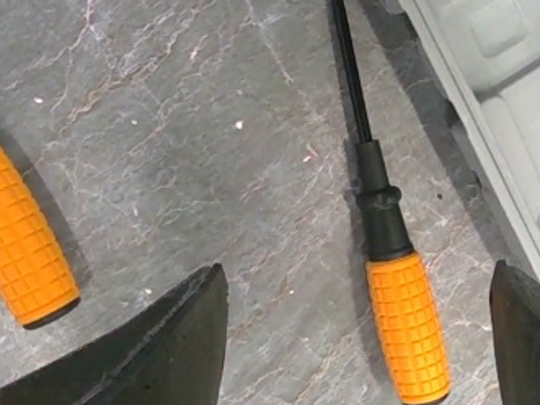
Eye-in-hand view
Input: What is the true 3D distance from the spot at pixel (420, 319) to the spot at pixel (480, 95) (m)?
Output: 0.082 m
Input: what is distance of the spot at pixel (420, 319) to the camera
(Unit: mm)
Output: 239 mm
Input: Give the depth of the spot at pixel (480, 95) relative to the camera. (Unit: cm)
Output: 24.5 cm
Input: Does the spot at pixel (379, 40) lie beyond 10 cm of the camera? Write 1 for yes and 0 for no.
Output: 1
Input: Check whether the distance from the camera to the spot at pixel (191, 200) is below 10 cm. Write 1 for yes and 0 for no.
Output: 0
